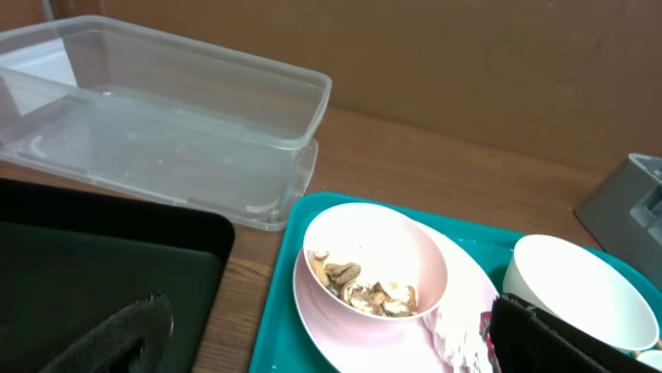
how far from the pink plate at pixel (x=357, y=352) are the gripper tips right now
Around 173 mm.

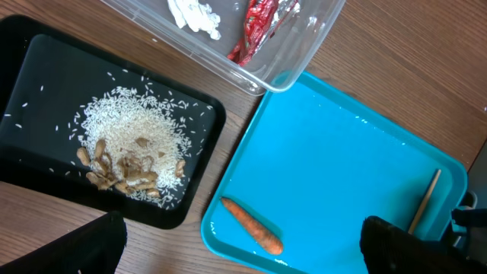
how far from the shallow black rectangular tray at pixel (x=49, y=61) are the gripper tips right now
Around 352 mm.

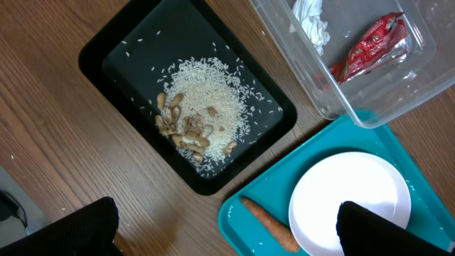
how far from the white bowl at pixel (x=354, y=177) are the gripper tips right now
Around 330 mm.

